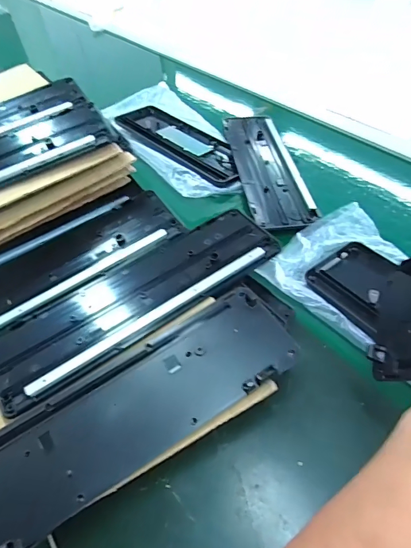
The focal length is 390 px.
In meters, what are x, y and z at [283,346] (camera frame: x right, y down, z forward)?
(0.078, 0.072, 0.386)

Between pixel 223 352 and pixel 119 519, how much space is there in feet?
0.589

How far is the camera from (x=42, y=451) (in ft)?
1.144

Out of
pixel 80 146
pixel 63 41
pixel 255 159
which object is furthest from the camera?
pixel 63 41

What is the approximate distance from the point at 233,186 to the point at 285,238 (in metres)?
0.167

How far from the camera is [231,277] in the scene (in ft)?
1.482

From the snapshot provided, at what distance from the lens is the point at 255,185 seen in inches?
25.77

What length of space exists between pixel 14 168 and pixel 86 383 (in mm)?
290

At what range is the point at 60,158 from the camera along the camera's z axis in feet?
1.627

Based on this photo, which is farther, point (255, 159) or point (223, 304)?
point (255, 159)

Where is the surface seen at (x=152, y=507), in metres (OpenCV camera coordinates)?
(-0.049, 0.217, 0.359)

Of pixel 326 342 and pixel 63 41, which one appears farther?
pixel 63 41

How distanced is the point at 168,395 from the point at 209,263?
0.172 meters

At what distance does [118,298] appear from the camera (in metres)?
0.454

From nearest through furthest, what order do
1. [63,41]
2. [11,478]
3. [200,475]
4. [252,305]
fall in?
[11,478] → [200,475] → [252,305] → [63,41]

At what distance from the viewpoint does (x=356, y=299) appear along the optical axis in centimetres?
48.8

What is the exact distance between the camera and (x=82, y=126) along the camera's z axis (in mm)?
529

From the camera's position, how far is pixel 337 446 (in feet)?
1.212

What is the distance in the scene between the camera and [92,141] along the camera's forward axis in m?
0.502

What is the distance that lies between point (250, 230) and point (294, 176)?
210mm

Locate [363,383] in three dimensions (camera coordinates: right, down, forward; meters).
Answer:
(0.168, 0.117, 0.411)

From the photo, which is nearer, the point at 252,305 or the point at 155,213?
the point at 252,305

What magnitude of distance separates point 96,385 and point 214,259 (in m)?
0.198
